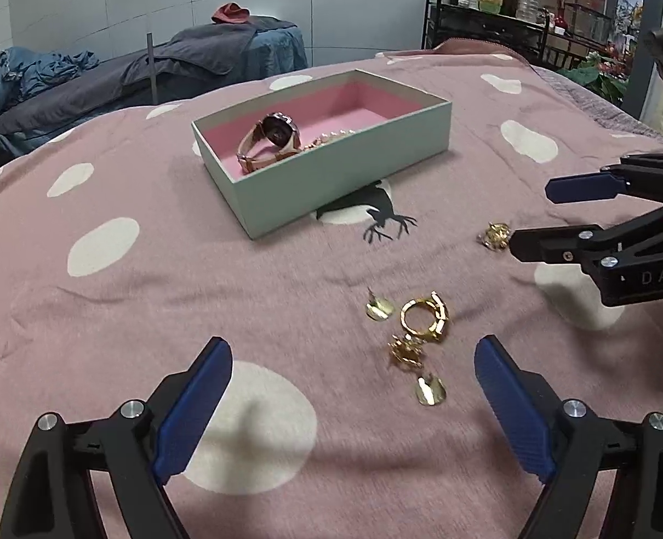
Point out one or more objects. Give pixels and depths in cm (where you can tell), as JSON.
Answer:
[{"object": "watch", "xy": [270, 138], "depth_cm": 31.3}, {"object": "mint box", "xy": [336, 165], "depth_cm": 23.0}, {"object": "ring", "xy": [423, 313]}, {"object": "pearl bracelet", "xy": [330, 137]}, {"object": "bottle trolley", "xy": [487, 24], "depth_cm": 69.5}]

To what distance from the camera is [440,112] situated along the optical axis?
0.820ft

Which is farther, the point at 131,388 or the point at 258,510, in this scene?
the point at 131,388

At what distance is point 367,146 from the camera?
0.767ft

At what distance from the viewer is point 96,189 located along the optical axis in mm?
283

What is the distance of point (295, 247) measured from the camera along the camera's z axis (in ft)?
0.714

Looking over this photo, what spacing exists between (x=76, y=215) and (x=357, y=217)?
26.3 centimetres

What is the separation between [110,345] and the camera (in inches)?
6.22

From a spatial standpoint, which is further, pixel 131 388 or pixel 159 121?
pixel 159 121

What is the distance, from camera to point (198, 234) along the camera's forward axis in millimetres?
229

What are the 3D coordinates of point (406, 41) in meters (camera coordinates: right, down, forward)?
(0.308, -0.965, 1.173)

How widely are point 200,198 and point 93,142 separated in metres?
0.283

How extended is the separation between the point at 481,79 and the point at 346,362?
1.492ft

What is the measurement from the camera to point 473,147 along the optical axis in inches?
11.15

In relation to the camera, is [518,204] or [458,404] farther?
[518,204]

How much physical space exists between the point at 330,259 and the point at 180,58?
2.784ft

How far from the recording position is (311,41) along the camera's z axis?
4.055 feet

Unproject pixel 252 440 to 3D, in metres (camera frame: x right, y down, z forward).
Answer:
(-0.032, 0.068, 0.119)
